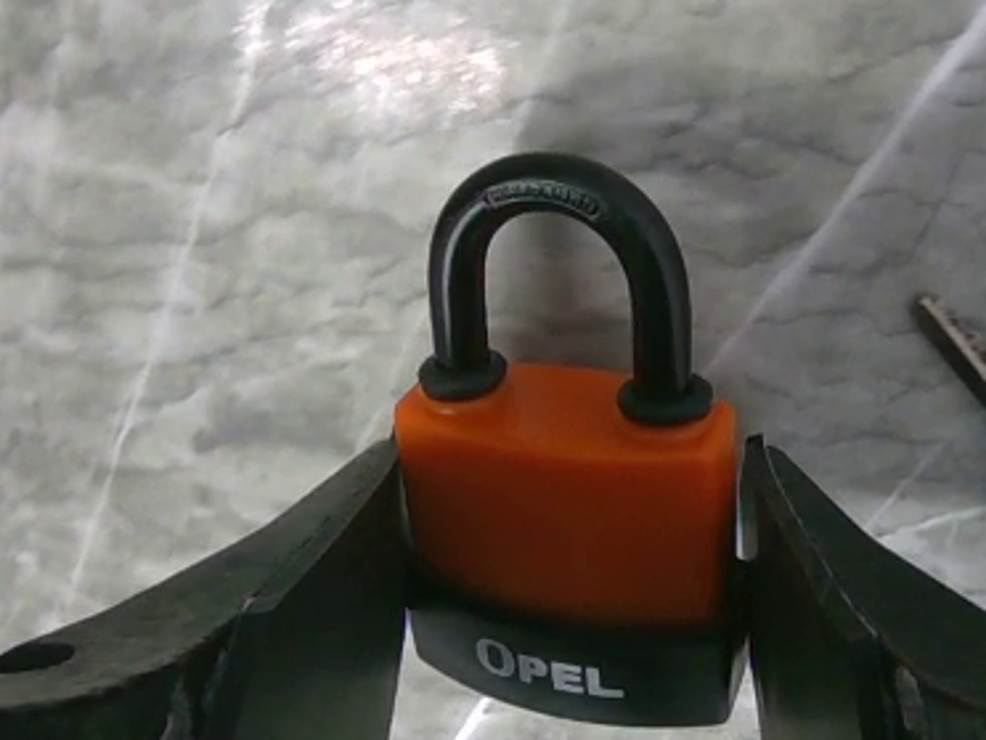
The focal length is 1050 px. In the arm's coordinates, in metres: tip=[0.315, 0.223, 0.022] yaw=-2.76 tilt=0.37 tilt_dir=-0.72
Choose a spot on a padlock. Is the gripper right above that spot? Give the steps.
Padlock: pixel (571, 494)
Going straight down, the gripper lands at: (578, 460)
Gap right in the image ≈ 0.005 m
Gap up in the image ≈ 0.014 m, ignoring height (the point only appears below the landing spot because of the viewpoint)
Image right, in the arm's axes = (cos(yaw), sin(yaw)) = (cos(-2.76), sin(-2.76)) = (-0.928, -0.372)
Image up, in the arm's axes = (-sin(yaw), cos(yaw)) = (0.372, -0.928)
Move = gap right · image right + gap up · image up = 0.005 · (-0.928, -0.372) + 0.014 · (0.372, -0.928) = (0.001, -0.015) m
Goal = tip + move = (0.315, 0.223) + (0.001, -0.015) = (0.316, 0.208) m
Length of the move = √(0.001² + (-0.015)²) = 0.015 m
Lined up (within 0.02 m)? 0.015 < 0.02, so yes
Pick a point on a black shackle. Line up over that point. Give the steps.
Black shackle: pixel (576, 189)
Going straight down, the gripper lands at: (578, 460)
Gap right in the image ≈ 0.003 m
Gap up in the image ≈ 0.048 m
Image right, in the arm's axes = (cos(yaw), sin(yaw)) = (cos(-2.76), sin(-2.76)) = (-0.928, -0.372)
Image up, in the arm's axes = (-sin(yaw), cos(yaw)) = (0.372, -0.928)
Move = gap right · image right + gap up · image up = 0.003 · (-0.928, -0.372) + 0.048 · (0.372, -0.928) = (0.015, -0.046) m
Goal = tip + move = (0.315, 0.223) + (0.015, -0.046) = (0.330, 0.177) m
Length of the move = √(0.015² + (-0.046)²) = 0.048 m
Already lined up (within 0.02 m)? 0.048 ≥ 0.02, so no
